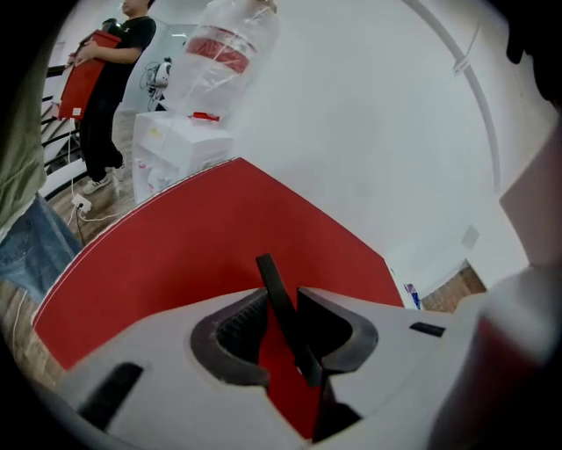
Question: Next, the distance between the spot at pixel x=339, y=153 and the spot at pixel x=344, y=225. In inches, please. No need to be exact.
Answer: Approx. 16 inches.

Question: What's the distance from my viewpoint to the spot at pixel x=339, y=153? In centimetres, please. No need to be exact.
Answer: Approx. 53 centimetres.

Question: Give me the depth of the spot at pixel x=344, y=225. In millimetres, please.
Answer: Approx. 723 millimetres.

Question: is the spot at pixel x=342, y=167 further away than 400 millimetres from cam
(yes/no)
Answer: Yes.

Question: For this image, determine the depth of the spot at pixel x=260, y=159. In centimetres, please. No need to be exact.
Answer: Approx. 59 centimetres.

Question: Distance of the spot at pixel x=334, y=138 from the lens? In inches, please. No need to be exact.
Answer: Approx. 20 inches.

